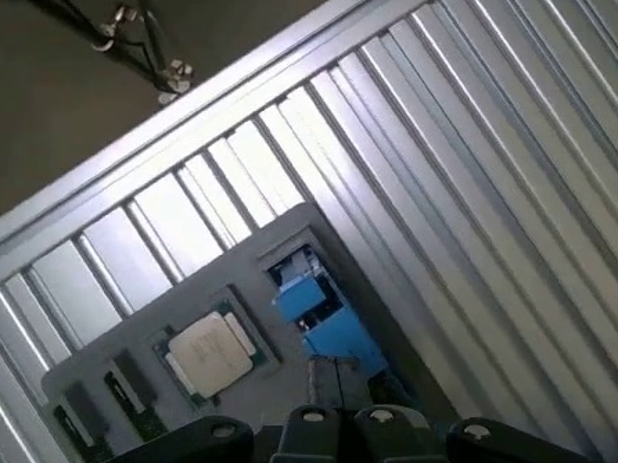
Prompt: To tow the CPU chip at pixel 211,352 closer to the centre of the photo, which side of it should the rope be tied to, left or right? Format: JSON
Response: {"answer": "right"}

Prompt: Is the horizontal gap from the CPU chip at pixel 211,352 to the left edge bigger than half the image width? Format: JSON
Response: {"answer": "no"}

